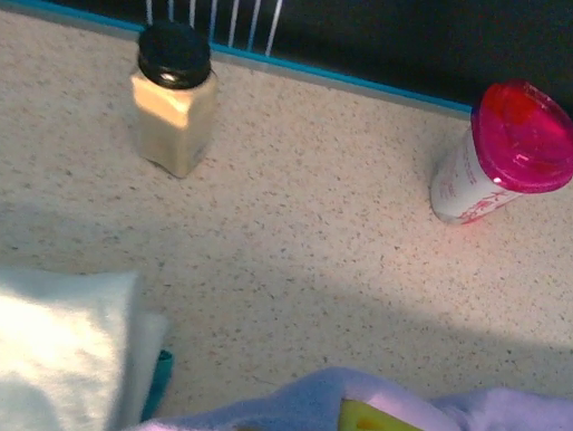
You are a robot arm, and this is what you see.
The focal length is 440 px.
1. More than 16 cm wide: is that true of the pink-lid cup? Reply YES or NO.
NO
2. What's the z-distance of the pink-lid cup from the camera?
31.4 cm
